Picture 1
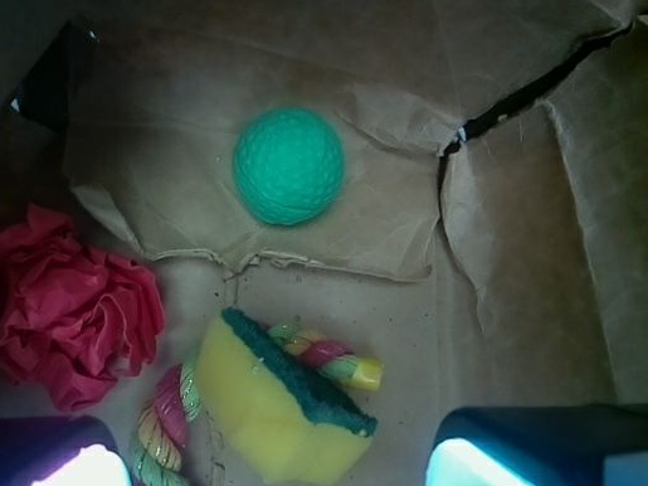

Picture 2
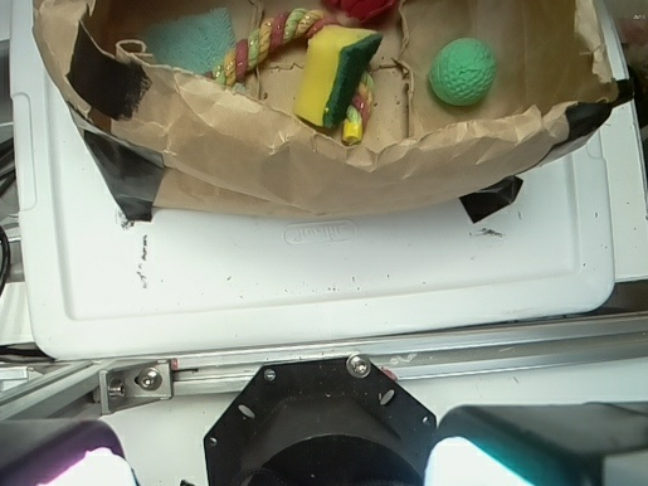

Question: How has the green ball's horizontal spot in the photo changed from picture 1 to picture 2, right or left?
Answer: Right.

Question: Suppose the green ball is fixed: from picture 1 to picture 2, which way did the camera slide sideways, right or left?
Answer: Left.

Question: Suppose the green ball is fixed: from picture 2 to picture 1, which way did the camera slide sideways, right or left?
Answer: Right.

